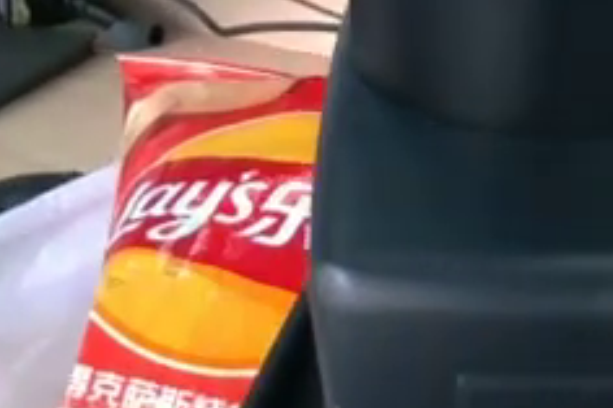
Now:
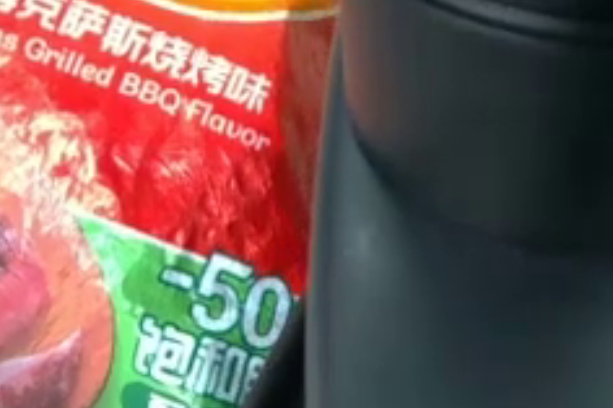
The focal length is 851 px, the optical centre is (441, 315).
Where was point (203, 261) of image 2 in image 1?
out of view
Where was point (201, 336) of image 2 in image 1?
out of view
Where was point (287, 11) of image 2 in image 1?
hidden
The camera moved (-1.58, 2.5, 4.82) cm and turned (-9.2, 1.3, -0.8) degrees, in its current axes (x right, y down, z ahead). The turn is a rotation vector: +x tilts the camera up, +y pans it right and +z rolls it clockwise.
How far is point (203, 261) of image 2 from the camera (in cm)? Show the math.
In image 1: out of view, so can't triangulate
Depth by eye ≈ 12.9 cm
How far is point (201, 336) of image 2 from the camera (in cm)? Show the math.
In image 1: out of view, so can't triangulate
Depth by eye ≈ 12.8 cm
